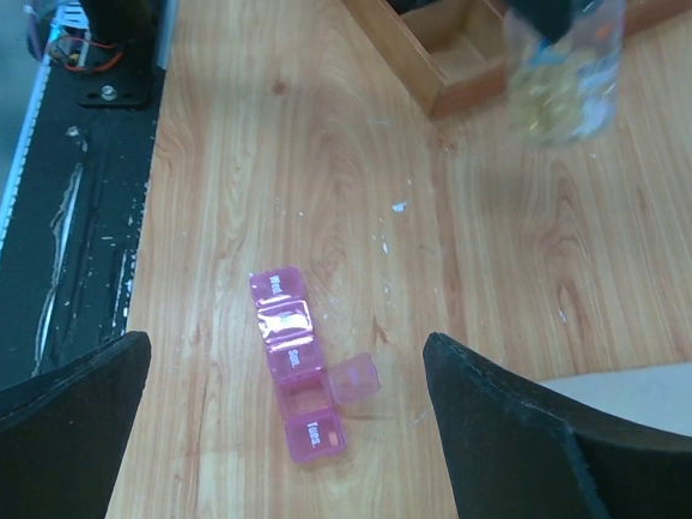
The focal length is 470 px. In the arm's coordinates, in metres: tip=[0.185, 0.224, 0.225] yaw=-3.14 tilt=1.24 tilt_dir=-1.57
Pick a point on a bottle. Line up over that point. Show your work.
Bottle: pixel (563, 83)
Spot straight below the gripper: (291, 414)
Error right in the image ≈ 0.137 m
Error up in the image ≈ 0.144 m
Image right, in the arm's axes = (cos(yaw), sin(yaw)) = (cos(-3.14), sin(-3.14)) = (-1.000, -0.002)
Image up, in the arm's axes = (-sin(yaw), cos(yaw)) = (0.002, -1.000)
Move = error right × image right + error up × image up = 0.137 × (-1.000, -0.002) + 0.144 × (0.002, -1.000) = (-0.137, -0.144) m
New position = tip + move = (0.185, 0.224) + (-0.137, -0.144) = (0.048, 0.080) m
Length of the move = √((-0.137)² + (-0.144)²) = 0.199 m
Lined up before the move (within 0.02 m)? 0.199 ≥ 0.02, so no
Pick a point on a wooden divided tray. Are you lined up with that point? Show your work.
Wooden divided tray: pixel (443, 47)
Spot straight below the gripper: (291, 414)
Error right in the image ≈ 0.150 m
Error up in the image ≈ 0.361 m
Image right, in the arm's axes = (cos(yaw), sin(yaw)) = (cos(-3.14), sin(-3.14)) = (-1.000, -0.002)
Image up, in the arm's axes = (-sin(yaw), cos(yaw)) = (0.002, -1.000)
Move = error right × image right + error up × image up = 0.150 × (-1.000, -0.002) + 0.361 × (0.002, -1.000) = (-0.149, -0.361) m
New position = tip + move = (0.185, 0.224) + (-0.149, -0.361) = (0.036, -0.137) m
Length of the move = √((-0.149)² + (-0.361)²) = 0.391 m
Lined up (within 0.02 m)? 0.391 ≥ 0.02, so no
